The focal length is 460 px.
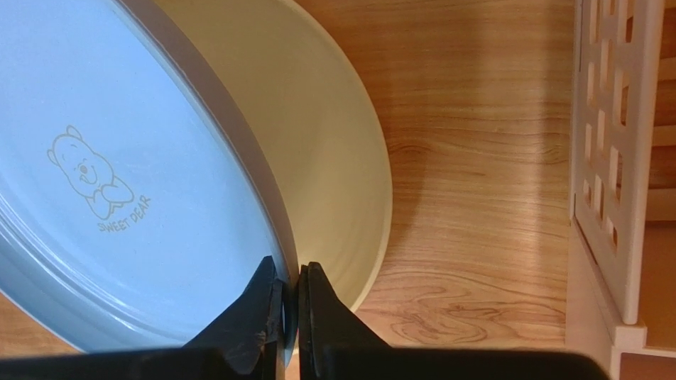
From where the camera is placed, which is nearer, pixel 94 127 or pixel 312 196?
pixel 94 127

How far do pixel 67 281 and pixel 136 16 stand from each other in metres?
0.16

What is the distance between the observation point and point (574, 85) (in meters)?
0.18

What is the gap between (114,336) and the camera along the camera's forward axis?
20.0cm

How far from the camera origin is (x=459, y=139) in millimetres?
203

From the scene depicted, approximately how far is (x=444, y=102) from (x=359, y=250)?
7.9 cm

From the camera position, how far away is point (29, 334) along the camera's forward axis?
347 millimetres

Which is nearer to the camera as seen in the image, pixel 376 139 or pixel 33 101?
pixel 33 101

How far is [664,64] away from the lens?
0.17m

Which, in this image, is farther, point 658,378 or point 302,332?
point 658,378

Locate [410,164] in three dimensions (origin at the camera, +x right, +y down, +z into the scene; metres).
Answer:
(0.032, -0.011, 0.213)

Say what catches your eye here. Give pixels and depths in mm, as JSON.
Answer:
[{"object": "cream plate", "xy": [327, 140], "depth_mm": 216}, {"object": "blue plate", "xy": [61, 171], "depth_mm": 171}]

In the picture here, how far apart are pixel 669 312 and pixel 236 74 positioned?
0.614 ft

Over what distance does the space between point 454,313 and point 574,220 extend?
0.233 feet

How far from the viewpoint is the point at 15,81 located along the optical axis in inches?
5.92

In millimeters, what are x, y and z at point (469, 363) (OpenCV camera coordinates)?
(10, 13, 34)

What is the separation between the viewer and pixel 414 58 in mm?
199

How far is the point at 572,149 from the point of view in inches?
7.40
